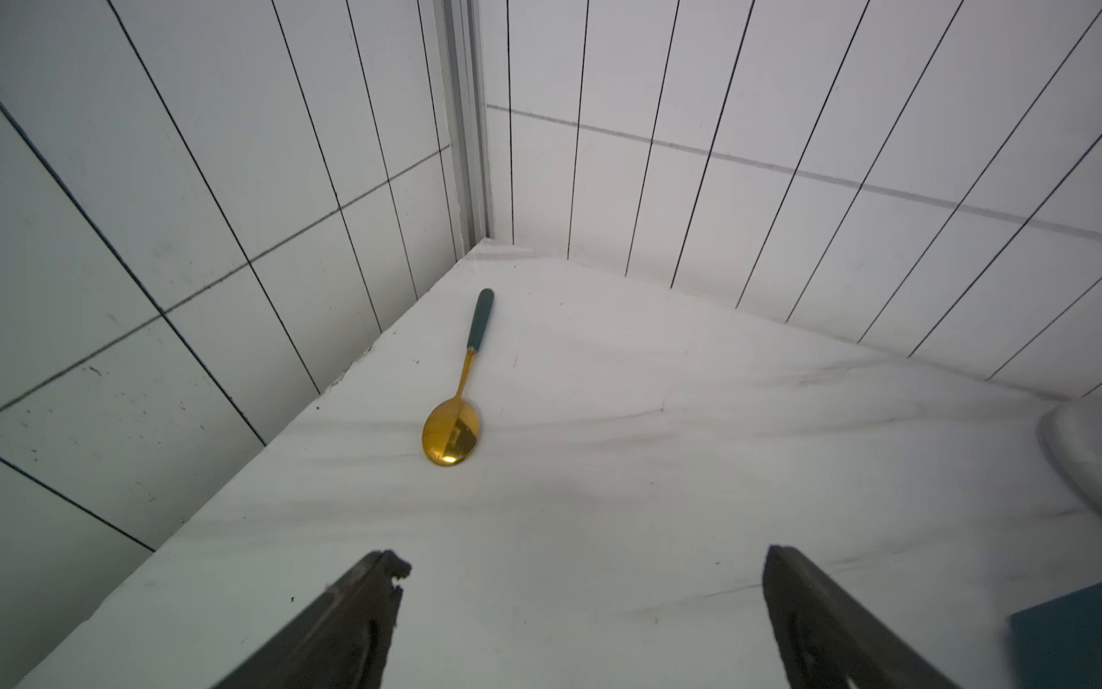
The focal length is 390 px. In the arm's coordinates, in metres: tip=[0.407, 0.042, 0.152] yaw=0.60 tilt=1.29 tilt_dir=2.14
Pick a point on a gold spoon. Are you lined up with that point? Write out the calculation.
Gold spoon: pixel (455, 417)
Spot straight below the gripper: (539, 679)
Error right in the image ~ -0.068 m
Error up in the image ~ 0.141 m
Image right, in the arm's axes = (cos(yaw), sin(yaw)) = (cos(0.60), sin(0.60)) = (0.825, 0.565)
Image up, in the arm's axes = (-sin(yaw), cos(yaw)) = (-0.565, 0.825)
Move = error right * image right + error up * image up = -0.068 * (0.825, 0.565) + 0.141 * (-0.565, 0.825) = (-0.136, 0.078) m
Goal = tip + move = (0.407, 0.042) + (-0.136, 0.078) = (0.271, 0.120) m
Distance to move = sqrt((-0.136)**2 + 0.078**2) = 0.157 m
Lined up (within 0.02 m)? 0.157 >= 0.02, so no
